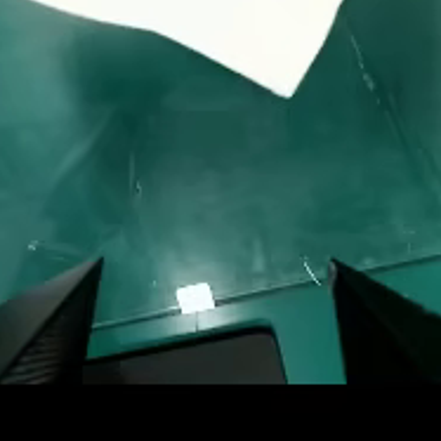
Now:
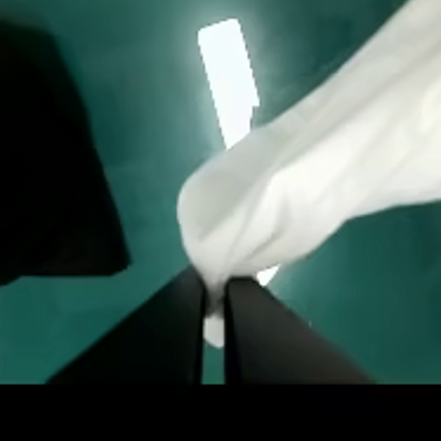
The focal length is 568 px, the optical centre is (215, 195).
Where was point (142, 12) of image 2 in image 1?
out of view
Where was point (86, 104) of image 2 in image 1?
out of view
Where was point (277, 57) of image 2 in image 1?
out of view
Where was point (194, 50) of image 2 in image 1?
out of view
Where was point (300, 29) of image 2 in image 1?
out of view
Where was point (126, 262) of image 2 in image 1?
out of view
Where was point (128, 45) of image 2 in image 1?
out of view
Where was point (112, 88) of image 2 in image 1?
out of view
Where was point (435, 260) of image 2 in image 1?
out of view
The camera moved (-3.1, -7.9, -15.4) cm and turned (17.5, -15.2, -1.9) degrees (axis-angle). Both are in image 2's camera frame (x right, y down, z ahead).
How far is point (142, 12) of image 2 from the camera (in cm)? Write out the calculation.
In image 1: out of view, so can't triangulate
Depth by eye ≈ 37.2 cm
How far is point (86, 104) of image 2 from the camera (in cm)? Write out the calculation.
In image 1: out of view, so can't triangulate
Depth by eye ≈ 38.9 cm
